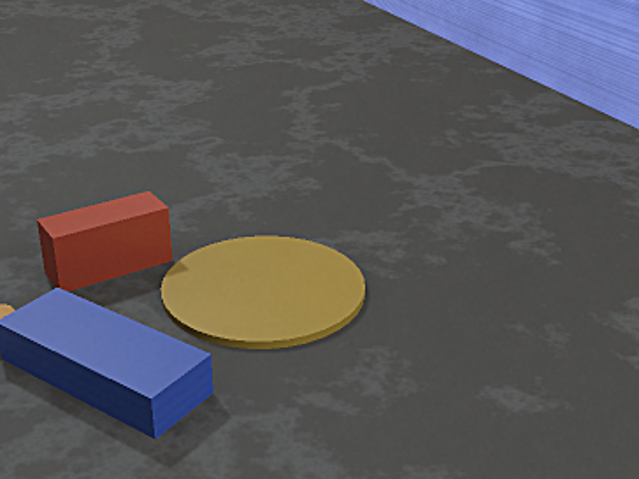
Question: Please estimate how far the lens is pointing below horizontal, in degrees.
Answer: 28

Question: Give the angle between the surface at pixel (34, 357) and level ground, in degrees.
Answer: 90

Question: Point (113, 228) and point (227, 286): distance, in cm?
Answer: 6.2

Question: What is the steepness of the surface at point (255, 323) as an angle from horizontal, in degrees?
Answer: 0

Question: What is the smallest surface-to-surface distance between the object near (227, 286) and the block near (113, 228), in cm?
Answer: 0.7

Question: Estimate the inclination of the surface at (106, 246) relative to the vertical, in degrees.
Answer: 0

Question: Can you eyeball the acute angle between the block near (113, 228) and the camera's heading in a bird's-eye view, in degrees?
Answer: 56

